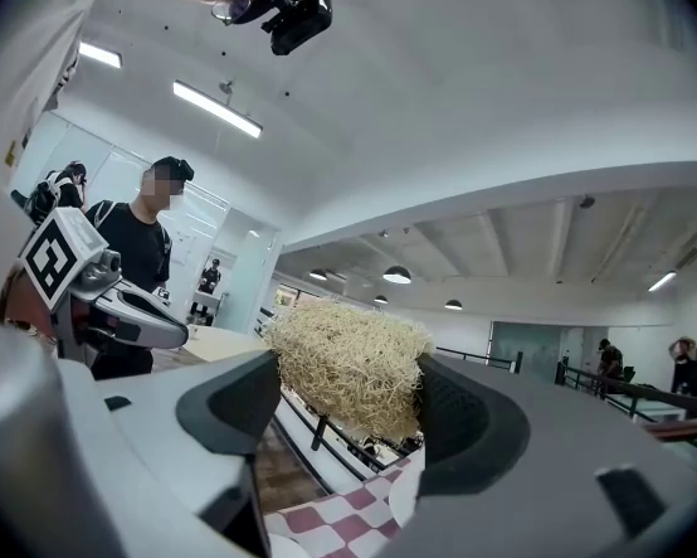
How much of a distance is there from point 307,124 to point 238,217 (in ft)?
6.33

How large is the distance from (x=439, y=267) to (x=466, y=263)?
873 millimetres

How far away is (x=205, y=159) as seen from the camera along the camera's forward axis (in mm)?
2305

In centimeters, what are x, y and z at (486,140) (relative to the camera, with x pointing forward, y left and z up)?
(98.9, -100.0, 97.9)

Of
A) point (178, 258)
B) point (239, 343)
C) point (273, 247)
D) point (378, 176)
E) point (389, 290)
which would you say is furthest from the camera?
point (389, 290)

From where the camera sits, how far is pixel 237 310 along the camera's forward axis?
325.1 centimetres

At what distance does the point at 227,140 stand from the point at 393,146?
2711 millimetres

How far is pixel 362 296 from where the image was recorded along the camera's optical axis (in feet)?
23.10

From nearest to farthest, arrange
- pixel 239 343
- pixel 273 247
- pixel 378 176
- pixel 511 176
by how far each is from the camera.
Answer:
pixel 511 176 < pixel 239 343 < pixel 378 176 < pixel 273 247

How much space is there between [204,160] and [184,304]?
2.29 m

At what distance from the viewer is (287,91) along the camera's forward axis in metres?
1.85

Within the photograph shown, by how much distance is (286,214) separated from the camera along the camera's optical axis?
330.4 cm

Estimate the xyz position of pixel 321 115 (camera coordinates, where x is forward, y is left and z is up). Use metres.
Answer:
(2.203, 0.398, 2.373)

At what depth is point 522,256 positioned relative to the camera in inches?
155.52

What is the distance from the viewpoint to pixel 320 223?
252.2 centimetres

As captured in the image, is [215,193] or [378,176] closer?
[378,176]

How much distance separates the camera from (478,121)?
3.463ft

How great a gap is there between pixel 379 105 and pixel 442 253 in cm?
402.2

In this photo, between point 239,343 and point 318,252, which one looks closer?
point 239,343

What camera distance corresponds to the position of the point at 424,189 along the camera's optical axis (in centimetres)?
131.9

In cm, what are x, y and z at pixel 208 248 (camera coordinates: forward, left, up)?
(251.9, 215.8, 43.6)

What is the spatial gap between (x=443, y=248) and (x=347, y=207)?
373.4cm

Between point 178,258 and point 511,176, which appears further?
point 178,258
